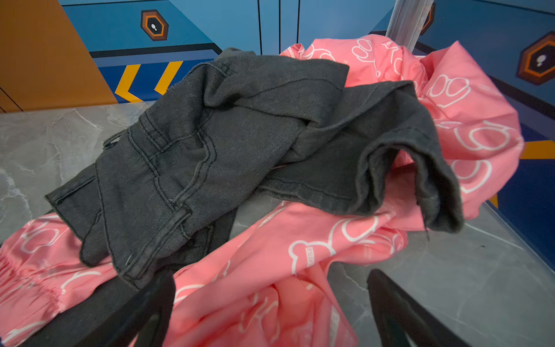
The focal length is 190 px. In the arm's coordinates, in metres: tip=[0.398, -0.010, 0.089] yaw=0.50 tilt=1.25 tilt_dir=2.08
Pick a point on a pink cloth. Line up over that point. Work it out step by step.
Pink cloth: pixel (47, 282)
Spot straight below the gripper: (271, 297)
Offset right in the picture ~ -0.172 m
Offset up in the picture ~ 0.017 m
Picture right, in the arm's axes = (cos(yaw), sin(yaw)) = (cos(0.50), sin(0.50)) = (0.878, 0.479)
Picture up, in the arm's axes = (-sin(yaw), cos(yaw)) = (-0.479, 0.878)
Move = offset right * picture right + offset up * picture up = -0.172 * (0.878, 0.479) + 0.017 * (-0.479, 0.878) = (-0.159, -0.067) m
New position = tip + move = (0.398, -0.010) + (-0.159, -0.067) = (0.239, -0.077) m
Distance to move = sqrt((-0.159)**2 + (-0.067)**2) = 0.173 m
Lined up already (within 0.02 m)? 0.173 >= 0.02, so no
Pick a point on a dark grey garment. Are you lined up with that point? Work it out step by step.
Dark grey garment: pixel (253, 113)
Spot straight below the gripper: (271, 297)
Offset right in the picture ~ -0.013 m
Offset up in the picture ~ 0.124 m
Picture right, in the arm's axes = (cos(yaw), sin(yaw)) = (cos(0.50), sin(0.50)) = (0.878, 0.479)
Picture up, in the arm's axes = (-sin(yaw), cos(yaw)) = (-0.479, 0.878)
Move = offset right * picture right + offset up * picture up = -0.013 * (0.878, 0.479) + 0.124 * (-0.479, 0.878) = (-0.071, 0.103) m
New position = tip + move = (0.398, -0.010) + (-0.071, 0.103) = (0.327, 0.093) m
Distance to move = sqrt((-0.071)**2 + 0.103**2) = 0.125 m
Lined up (within 0.02 m)? 0.125 >= 0.02, so no
